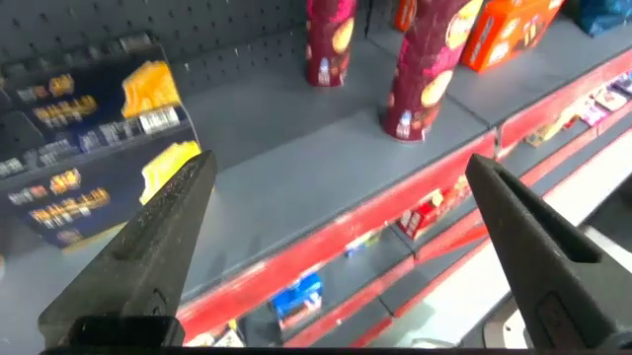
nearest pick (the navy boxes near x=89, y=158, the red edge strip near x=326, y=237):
The navy boxes.
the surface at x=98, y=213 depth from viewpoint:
0.304 metres.
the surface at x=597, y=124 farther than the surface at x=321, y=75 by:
0.637 metres.
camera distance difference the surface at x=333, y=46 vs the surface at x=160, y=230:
0.359 metres.
